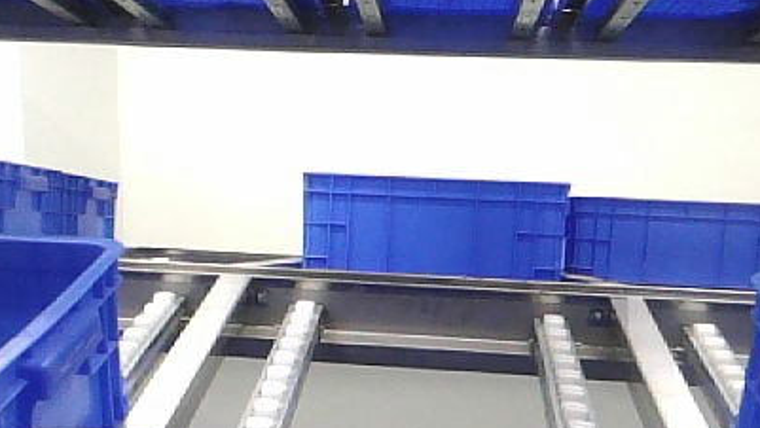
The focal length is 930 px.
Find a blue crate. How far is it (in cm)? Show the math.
Location: (448, 226)
Opposite edges: (306, 221), (563, 231)
Span in the image = sqrt((563 - 306)^2 + (231 - 221)^2) = 257 px
Actual span: about 41.5 cm
Distance from the camera = focal length * actual span / span in the image = 930 * 41.5 / 257 = 150.2 cm
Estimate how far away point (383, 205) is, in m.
1.516
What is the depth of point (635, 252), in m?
1.805
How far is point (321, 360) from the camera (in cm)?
116.0
